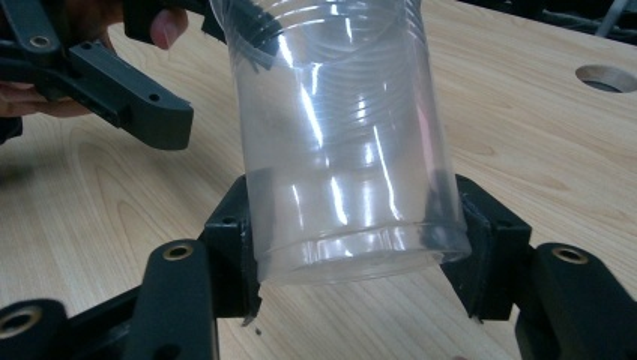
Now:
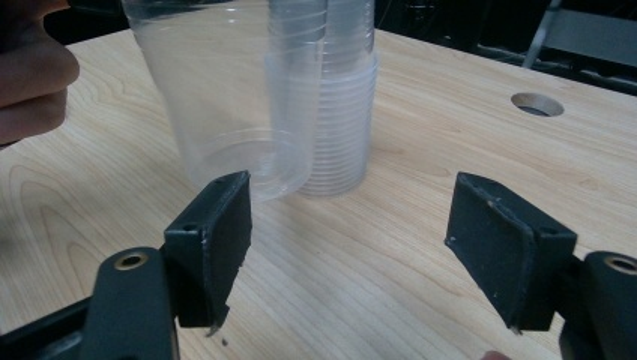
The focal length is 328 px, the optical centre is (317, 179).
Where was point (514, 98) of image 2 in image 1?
[579, 71]
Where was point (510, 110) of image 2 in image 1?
[572, 84]
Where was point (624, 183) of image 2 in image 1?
out of view
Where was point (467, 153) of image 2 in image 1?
[517, 131]
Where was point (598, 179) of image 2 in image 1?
out of view
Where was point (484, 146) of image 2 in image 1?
[537, 124]
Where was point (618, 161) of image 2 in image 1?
out of view
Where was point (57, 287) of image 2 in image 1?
[109, 240]
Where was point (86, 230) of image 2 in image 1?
[134, 190]
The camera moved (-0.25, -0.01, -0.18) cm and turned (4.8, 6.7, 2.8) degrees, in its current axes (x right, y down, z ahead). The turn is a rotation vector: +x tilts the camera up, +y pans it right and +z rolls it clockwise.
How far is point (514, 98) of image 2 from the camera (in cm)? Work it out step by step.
In image 1: (579, 71)
Lens distortion: small
Corrected for the turn = (579, 71) rotated by (-4.8, -6.7, -2.8) degrees = (512, 97)
Disparity in x = 512 - 514 = -2 px, too small to triangulate
Depth ≈ 35.8 cm
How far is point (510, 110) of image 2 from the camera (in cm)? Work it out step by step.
In image 1: (572, 84)
Lens distortion: small
Corrected for the turn = (572, 84) rotated by (-4.8, -6.7, -2.8) degrees = (507, 109)
Disparity in x = 507 - 510 = -3 px, too small to triangulate
Depth ≈ 33.3 cm
